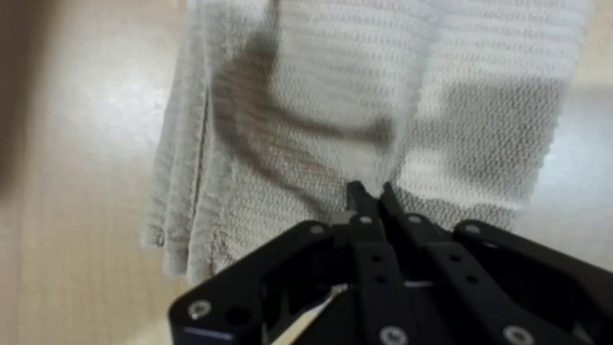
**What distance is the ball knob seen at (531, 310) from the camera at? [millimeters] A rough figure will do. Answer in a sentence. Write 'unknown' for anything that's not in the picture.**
unknown

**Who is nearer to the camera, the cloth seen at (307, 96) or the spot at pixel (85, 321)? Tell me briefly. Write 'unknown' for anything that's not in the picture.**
Should be the cloth seen at (307, 96).

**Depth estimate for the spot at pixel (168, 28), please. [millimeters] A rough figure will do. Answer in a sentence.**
It's roughly 174 mm from the lens.

